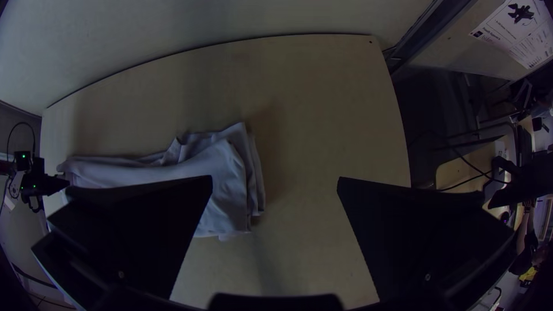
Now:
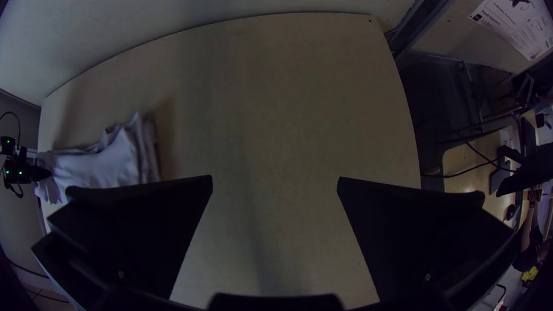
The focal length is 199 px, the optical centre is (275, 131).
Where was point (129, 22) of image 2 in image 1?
[130, 40]
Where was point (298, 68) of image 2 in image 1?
[298, 94]
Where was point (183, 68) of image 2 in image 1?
[186, 91]
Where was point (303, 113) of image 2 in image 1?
[303, 139]
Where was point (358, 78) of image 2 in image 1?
[356, 104]
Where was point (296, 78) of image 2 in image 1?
[297, 105]
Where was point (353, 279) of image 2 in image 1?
[346, 287]
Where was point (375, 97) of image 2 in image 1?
[372, 122]
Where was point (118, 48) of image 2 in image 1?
[119, 64]
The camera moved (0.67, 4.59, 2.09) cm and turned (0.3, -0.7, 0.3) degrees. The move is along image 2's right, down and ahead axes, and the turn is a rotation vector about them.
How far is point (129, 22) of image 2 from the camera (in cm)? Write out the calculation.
Match in image 1: (130, 40)
Lens distortion: too large to triangulate
Depth ≈ 29.8 cm
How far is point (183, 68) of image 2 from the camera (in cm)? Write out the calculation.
Match in image 1: (186, 91)
Lens distortion: too large to triangulate
Depth ≈ 34.0 cm
